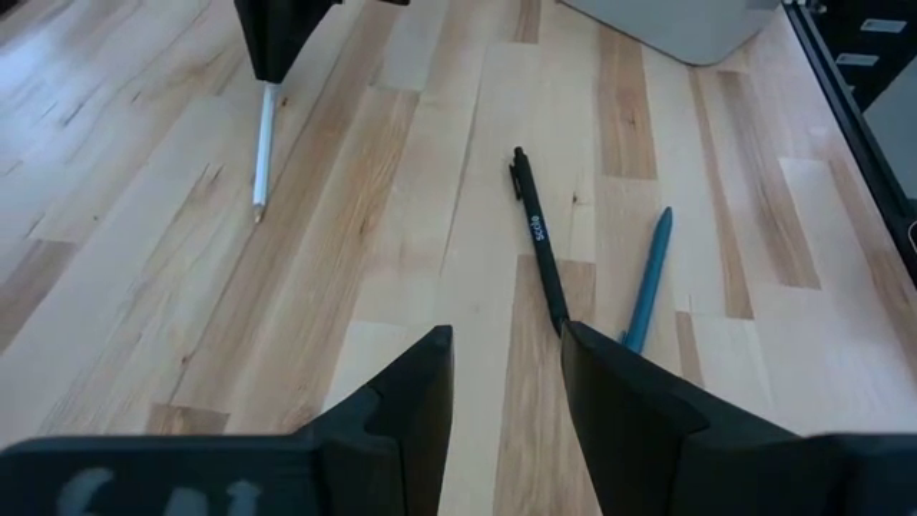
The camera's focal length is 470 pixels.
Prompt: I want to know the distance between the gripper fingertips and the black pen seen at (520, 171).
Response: ~22.0 cm

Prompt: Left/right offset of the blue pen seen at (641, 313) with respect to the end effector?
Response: right 8.7 cm

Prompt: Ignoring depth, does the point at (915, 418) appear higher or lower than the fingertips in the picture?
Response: lower

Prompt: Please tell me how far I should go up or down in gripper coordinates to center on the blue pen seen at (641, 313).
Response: down 5.8 cm

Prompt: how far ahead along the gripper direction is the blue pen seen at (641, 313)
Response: ~13.3 cm

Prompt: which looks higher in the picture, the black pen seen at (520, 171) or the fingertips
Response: the black pen seen at (520, 171)

